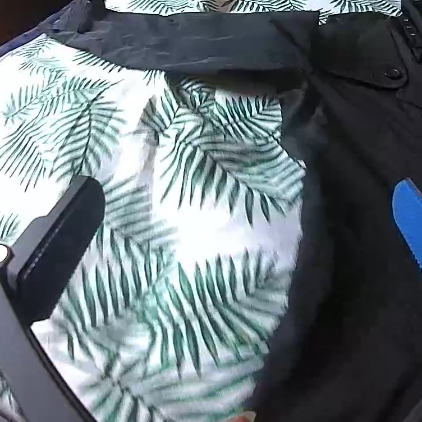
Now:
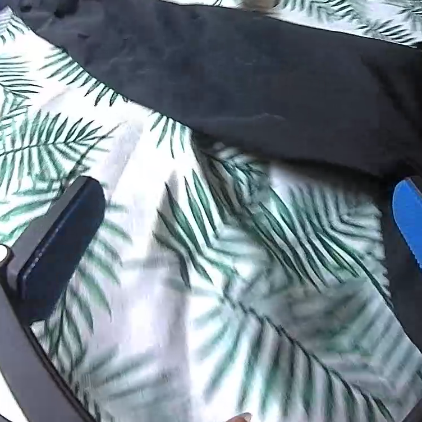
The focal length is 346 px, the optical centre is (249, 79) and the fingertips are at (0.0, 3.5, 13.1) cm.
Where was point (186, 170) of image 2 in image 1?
[161, 91]
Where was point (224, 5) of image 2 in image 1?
[192, 12]
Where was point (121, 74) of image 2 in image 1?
[124, 55]
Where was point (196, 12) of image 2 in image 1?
[173, 18]
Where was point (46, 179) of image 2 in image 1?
[78, 104]
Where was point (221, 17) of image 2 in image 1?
[189, 18]
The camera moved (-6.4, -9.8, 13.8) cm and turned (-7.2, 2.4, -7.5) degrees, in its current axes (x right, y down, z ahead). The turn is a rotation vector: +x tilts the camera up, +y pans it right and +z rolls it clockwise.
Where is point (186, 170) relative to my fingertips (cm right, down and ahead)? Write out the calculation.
Match in image 1: (161, 91)
Lens distortion: small
Without the rotation = (161, 91) rotated by (7.2, -2.4, 7.5) degrees = (147, 35)
Disparity in y = 35 - 170 = -135 px
Pixels from centre = 35 - 79 = -44 px
Depth = (focal length * move down - pixels from centre * move ahead) / disparity = (346 * (-9.8) - (-44) * 13.8) / (-135) = (-3390.8 - (-607.2)) / (-135) = -2783.6 / (-135) = 20.6 cm
Right of the camera ≈ -3.9 cm
Down from the camera ≈ 5.6 cm
Offset = (right, down, depth) - fingertips = (-3.9, 5.6, 20.6) - (0.0, 3.5, 13.1) = (-3.9, 2.1, 7.5) cm
Would closing now pinch that exact spot? no
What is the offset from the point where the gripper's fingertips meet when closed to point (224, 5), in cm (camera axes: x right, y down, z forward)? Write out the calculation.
Match in image 1: (192, 12)
Lens distortion: small
Without the rotation = (192, 12) rotated by (7.2, -2.4, 7.5) degrees = (187, -43)
Disparity in y = -43 - 5 = -48 px
Pixels from centre = -43 - 79 = -122 px
Depth = (focal length * move down - pixels from centre * move ahead) / disparity = (346 * (-9.8) - (-122) * 13.8) / (-48) = (-3390.8 - (-1683.6)) / (-48) = -1707.2 / (-48) = 35.6 cm
Right of the camera ≈ -2.7 cm
Down from the camera ≈ -7.8 cm
Offset = (right, down, depth) - fingertips = (-2.7, -7.8, 35.6) - (0.0, 3.5, 13.1) = (-2.7, -11.3, 22.5) cm
Would closing now pinch that exact spot? no
